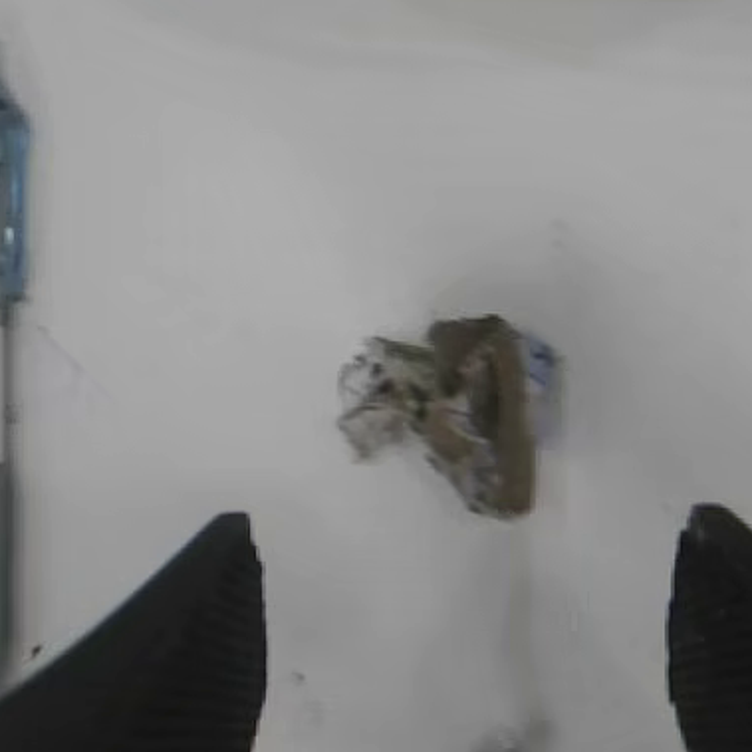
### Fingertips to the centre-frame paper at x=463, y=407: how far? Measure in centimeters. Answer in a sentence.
The fingertips are 4.9 centimeters from the centre-frame paper at x=463, y=407.

